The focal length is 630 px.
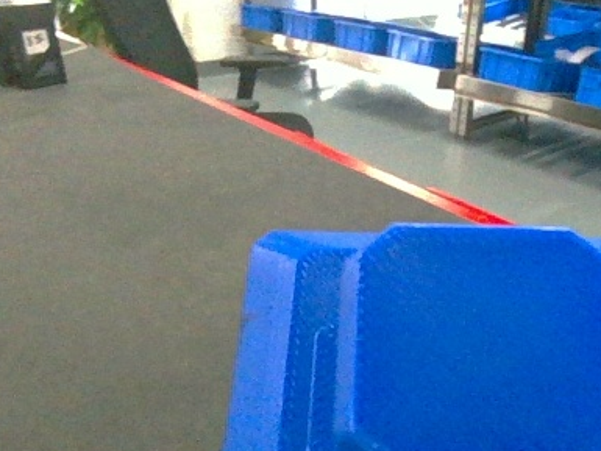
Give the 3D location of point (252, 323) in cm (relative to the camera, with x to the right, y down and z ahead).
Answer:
(-0.5, 1.1, 6.9)

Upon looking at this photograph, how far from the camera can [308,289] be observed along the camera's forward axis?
0.224ft

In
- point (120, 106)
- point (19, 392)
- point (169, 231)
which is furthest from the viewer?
point (120, 106)

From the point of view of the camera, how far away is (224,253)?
60.7cm

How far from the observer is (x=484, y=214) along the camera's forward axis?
26.74 inches

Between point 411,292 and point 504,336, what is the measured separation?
10mm

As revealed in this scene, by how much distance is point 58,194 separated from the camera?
750 millimetres

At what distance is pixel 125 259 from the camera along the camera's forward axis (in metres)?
0.599

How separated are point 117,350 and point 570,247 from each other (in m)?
0.442

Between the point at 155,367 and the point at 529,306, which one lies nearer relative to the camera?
the point at 529,306

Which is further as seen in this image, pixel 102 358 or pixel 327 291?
pixel 102 358

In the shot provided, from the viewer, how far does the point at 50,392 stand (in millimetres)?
425

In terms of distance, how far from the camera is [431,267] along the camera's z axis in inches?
2.54

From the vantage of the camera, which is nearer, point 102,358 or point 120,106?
point 102,358

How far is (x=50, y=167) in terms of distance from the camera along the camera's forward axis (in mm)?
826

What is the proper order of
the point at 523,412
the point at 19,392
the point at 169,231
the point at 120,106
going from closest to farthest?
the point at 523,412, the point at 19,392, the point at 169,231, the point at 120,106

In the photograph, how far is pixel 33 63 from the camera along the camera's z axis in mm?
1143

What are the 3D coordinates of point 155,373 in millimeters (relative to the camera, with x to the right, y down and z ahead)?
(-99, 103, 441)

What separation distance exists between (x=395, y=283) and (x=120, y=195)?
0.713 m

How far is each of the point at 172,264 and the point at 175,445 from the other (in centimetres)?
23.5

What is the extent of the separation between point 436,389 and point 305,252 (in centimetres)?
2.2

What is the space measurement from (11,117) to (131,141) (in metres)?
0.227

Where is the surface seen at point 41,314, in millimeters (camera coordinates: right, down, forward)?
(-202, 71, 515)
